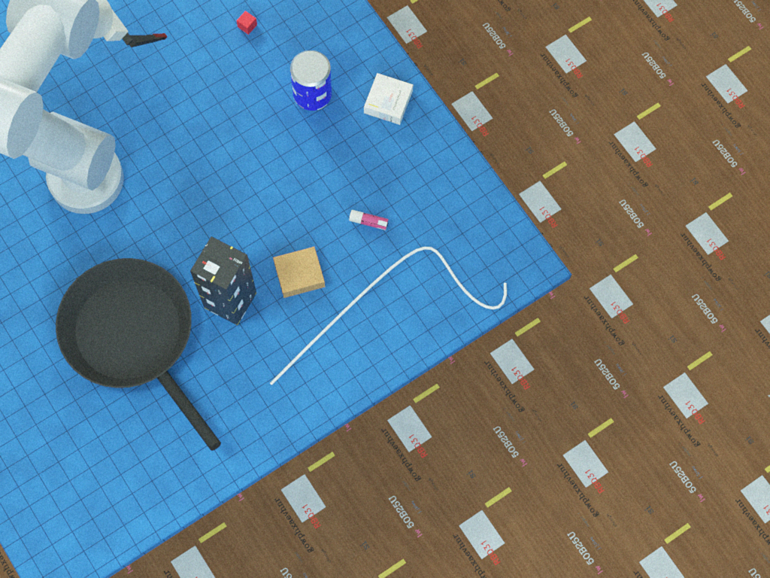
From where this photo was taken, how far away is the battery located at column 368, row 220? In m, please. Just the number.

2.5

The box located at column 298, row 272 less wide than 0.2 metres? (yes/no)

yes

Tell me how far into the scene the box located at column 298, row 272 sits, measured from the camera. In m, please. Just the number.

2.4

